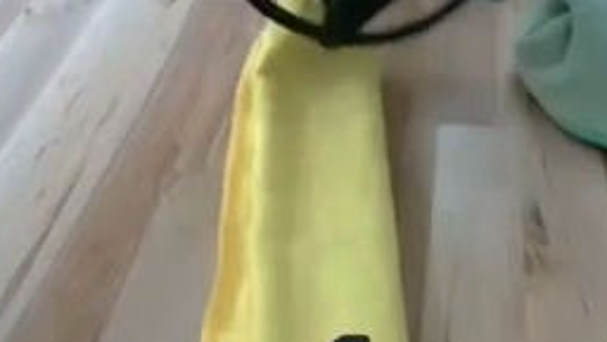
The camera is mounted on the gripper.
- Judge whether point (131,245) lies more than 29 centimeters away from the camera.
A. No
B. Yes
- B
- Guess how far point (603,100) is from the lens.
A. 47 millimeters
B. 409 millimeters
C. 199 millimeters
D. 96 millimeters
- B
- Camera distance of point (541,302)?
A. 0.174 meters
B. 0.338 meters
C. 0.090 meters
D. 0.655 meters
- B
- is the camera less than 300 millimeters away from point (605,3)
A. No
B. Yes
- A
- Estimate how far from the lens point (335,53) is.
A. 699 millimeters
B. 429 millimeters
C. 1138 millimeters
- B
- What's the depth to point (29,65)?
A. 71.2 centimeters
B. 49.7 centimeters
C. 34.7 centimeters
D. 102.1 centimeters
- B
